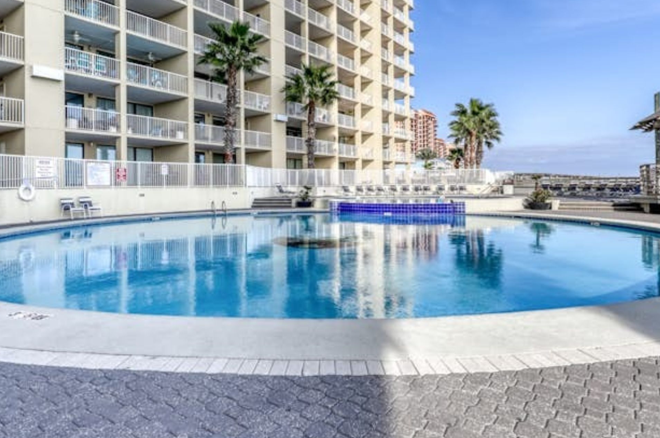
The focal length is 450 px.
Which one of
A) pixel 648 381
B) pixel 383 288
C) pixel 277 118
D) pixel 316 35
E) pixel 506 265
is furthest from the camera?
pixel 316 35

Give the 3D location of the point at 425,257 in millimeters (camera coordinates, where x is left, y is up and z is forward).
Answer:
(-2246, -843, 10692)

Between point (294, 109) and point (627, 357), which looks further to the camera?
point (294, 109)

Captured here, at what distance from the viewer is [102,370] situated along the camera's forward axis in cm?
366

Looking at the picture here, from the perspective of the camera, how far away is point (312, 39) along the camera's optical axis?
33.0 m

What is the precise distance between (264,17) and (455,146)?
26.9 metres

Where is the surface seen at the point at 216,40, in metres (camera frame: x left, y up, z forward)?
(6.43, 10.15, 24.47)

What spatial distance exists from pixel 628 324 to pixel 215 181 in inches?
798

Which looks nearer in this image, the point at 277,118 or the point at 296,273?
the point at 296,273

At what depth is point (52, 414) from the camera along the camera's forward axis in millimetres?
3020

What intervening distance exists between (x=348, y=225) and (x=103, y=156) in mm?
13294

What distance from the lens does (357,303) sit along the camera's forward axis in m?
7.10

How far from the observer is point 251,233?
15.5 m

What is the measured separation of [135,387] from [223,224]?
587 inches

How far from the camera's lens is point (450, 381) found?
339cm

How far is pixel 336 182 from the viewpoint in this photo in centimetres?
2863

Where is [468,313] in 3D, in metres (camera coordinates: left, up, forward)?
(-2.00, -1.31, 6.63)

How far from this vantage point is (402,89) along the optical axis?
41.6 metres

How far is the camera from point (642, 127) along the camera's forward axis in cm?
2073

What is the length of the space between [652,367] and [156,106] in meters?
24.6

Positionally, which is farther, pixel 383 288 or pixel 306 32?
pixel 306 32

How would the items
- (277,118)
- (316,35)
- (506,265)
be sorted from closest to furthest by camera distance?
(506,265), (277,118), (316,35)

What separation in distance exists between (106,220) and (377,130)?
83.5 feet
